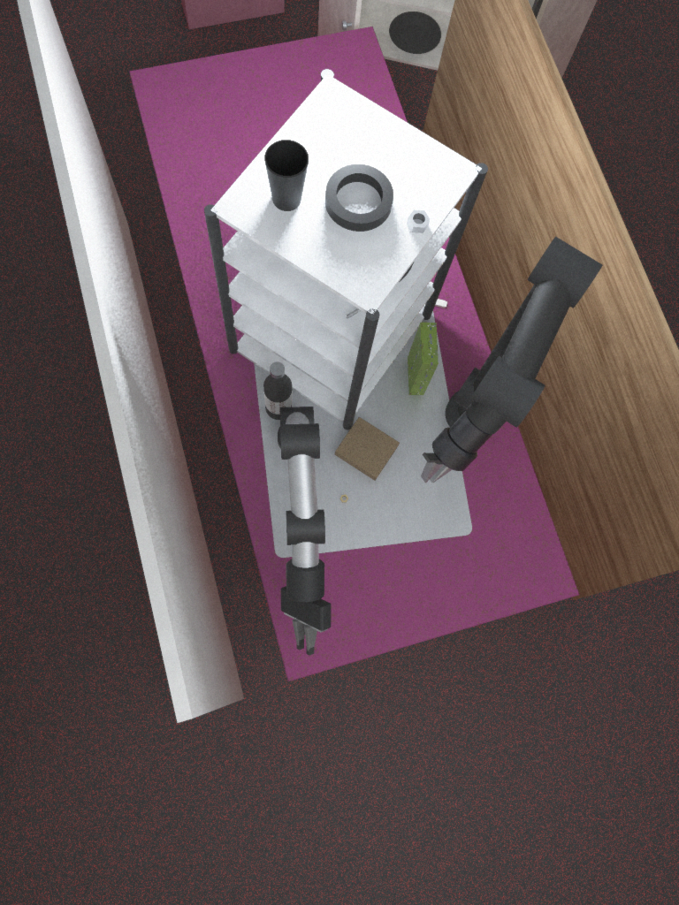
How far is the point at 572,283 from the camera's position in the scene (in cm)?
128.2

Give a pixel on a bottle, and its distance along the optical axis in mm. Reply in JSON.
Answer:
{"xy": [277, 391], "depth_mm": 1628}

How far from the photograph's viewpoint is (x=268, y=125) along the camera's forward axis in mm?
1999

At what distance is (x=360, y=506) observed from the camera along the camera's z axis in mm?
1736

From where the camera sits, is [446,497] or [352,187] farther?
[446,497]

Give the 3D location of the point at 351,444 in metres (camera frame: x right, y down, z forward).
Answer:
(0.026, -0.019, 1.745)

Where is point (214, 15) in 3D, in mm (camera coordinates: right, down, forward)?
(-453, -1582, 2848)

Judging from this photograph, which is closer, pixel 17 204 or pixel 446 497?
pixel 446 497

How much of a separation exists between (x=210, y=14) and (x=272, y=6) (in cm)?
23.0

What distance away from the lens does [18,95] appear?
9.043 ft

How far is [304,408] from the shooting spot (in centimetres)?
163.5

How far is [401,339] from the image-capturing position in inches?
72.56

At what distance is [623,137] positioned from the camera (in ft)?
9.40

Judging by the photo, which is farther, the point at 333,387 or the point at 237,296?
the point at 333,387

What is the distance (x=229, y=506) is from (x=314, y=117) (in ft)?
4.32

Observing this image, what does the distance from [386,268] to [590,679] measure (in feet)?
5.15

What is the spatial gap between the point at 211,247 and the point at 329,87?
34.2 centimetres

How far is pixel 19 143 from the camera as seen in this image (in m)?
2.70
